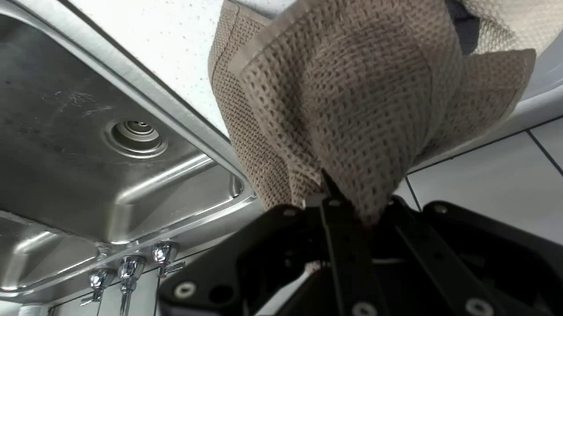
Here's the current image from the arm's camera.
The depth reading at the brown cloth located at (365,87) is 13.9 centimeters.
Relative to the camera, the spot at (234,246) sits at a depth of 10.2 centimeters.
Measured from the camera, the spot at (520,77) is 14.9 centimeters away.
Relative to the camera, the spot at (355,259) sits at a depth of 8.9 centimeters.
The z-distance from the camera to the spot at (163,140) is 61.4 centimeters.
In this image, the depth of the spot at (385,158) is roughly 13.4 centimeters.
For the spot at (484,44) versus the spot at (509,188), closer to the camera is the spot at (484,44).
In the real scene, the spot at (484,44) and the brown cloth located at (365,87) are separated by 23.1 centimeters, point to point.
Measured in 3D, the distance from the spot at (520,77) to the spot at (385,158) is 7.8 centimeters.
